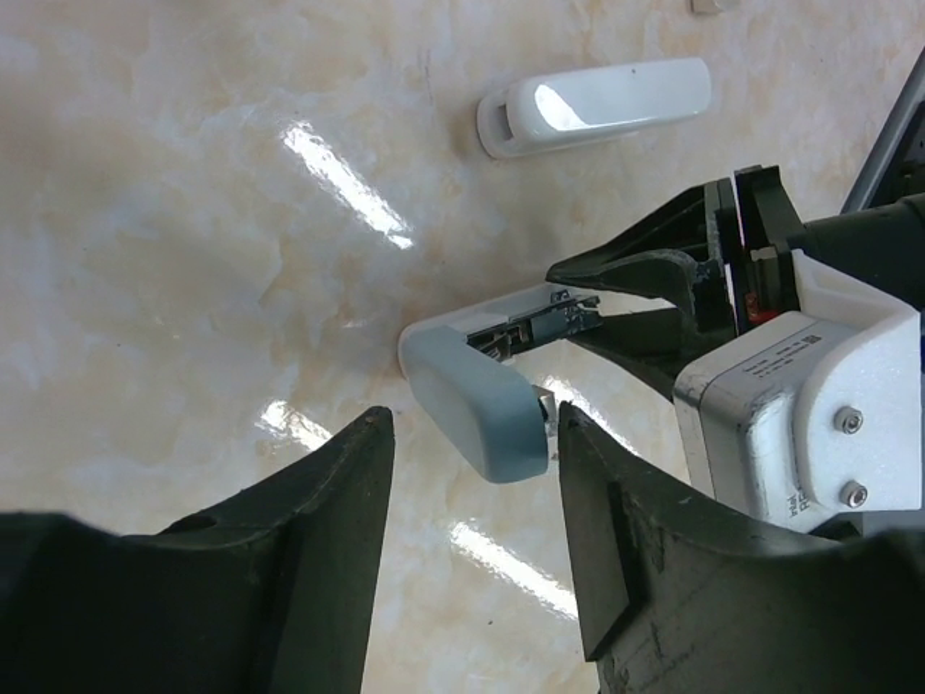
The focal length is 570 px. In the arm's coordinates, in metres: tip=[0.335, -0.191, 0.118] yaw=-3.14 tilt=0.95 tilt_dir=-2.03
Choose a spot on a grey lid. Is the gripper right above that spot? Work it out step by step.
Grey lid: at (464, 391)
Where the gripper would land: (473, 420)
Gap right in the image ≈ 0.004 m
Gap up in the image ≈ 0.006 m
Image right, in the arm's axes = (cos(yaw), sin(yaw)) = (cos(-3.14), sin(-3.14)) = (-1.000, -0.002)
Image up, in the arm's axes = (-sin(yaw), cos(yaw)) = (0.002, -1.000)
Move = gap right × image right + gap up × image up = 0.004 × (-1.000, -0.002) + 0.006 × (0.002, -1.000) = (-0.004, -0.006) m
Target = tip + move = (0.335, -0.191) + (-0.004, -0.006) = (0.331, -0.197) m
Distance to move = √((-0.004)² + (-0.006)²) = 0.007 m
Lined up (within 0.02 m)? 0.007 < 0.02, so yes
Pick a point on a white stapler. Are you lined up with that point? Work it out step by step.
White stapler: at (594, 104)
Where the gripper would land: (473, 420)
Gap right in the image ≈ 0.096 m
Gap up in the image ≈ 0.118 m
Image right, in the arm's axes = (cos(yaw), sin(yaw)) = (cos(-3.14), sin(-3.14)) = (-1.000, -0.002)
Image up, in the arm's axes = (-sin(yaw), cos(yaw)) = (0.002, -1.000)
Move = gap right × image right + gap up × image up = 0.096 × (-1.000, -0.002) + 0.118 × (0.002, -1.000) = (-0.096, -0.118) m
Target = tip + move = (0.335, -0.191) + (-0.096, -0.118) = (0.239, -0.309) m
Distance to move = √((-0.096)² + (-0.118)²) = 0.152 m
Lined up (within 0.02 m)? 0.152 ≥ 0.02, so no
